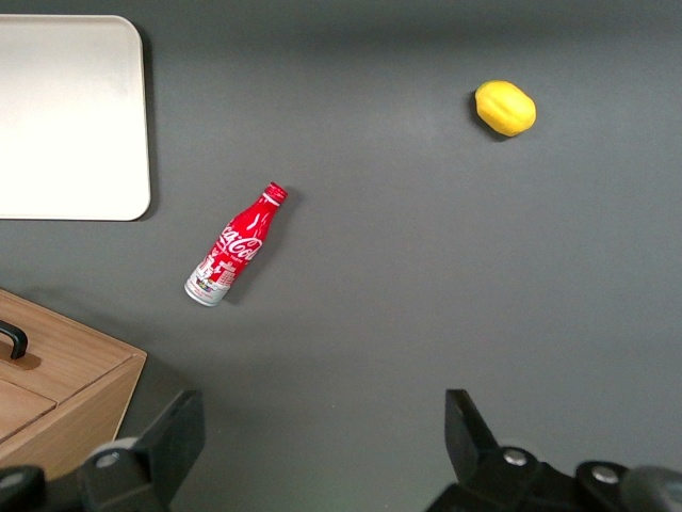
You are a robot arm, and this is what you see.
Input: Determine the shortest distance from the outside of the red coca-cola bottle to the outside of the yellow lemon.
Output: About 265 millimetres.
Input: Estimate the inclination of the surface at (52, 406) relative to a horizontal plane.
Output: About 90 degrees.
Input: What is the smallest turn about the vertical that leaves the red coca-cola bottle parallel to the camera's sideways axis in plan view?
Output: About 51 degrees.
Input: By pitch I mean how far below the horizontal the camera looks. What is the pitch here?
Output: About 82 degrees.
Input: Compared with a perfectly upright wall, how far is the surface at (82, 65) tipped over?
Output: About 89 degrees.
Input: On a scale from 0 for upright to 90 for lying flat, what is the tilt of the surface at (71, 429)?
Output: About 1 degree.
